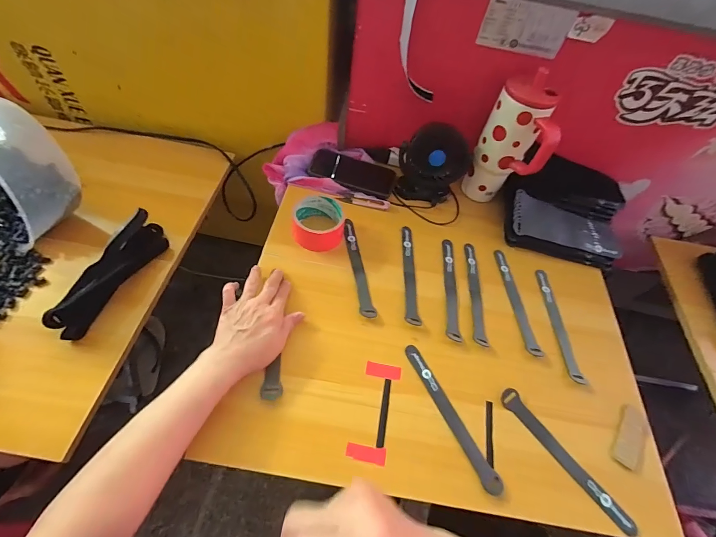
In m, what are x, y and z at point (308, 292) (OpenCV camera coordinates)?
(-0.077, 0.037, 0.522)

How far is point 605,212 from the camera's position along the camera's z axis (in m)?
0.647

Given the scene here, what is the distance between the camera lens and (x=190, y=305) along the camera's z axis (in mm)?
1057

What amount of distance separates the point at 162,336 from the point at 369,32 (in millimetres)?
953

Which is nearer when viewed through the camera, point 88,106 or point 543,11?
point 543,11

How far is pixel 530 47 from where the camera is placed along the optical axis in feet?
1.727

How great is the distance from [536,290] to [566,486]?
0.287 m

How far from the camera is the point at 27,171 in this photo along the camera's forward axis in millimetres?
557

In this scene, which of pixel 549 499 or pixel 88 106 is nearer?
pixel 549 499

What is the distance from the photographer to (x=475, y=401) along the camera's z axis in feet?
1.518

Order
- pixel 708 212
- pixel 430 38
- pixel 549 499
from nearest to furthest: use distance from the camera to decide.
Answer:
pixel 549 499 → pixel 430 38 → pixel 708 212

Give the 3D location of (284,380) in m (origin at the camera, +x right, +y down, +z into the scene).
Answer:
(-0.098, 0.148, 0.450)

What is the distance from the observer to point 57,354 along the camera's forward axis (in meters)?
0.491

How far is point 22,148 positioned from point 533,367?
88.1 cm

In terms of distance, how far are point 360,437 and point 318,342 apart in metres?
0.135

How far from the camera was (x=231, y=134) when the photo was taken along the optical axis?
885 millimetres

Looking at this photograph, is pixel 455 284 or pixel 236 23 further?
pixel 236 23

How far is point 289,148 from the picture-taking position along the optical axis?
26.57 inches

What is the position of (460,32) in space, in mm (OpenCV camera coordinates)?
(162, -373, 535)

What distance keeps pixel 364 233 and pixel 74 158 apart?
0.563 meters

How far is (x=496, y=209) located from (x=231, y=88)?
2.225ft

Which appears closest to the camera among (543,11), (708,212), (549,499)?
(549,499)

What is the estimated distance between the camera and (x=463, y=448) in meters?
0.428
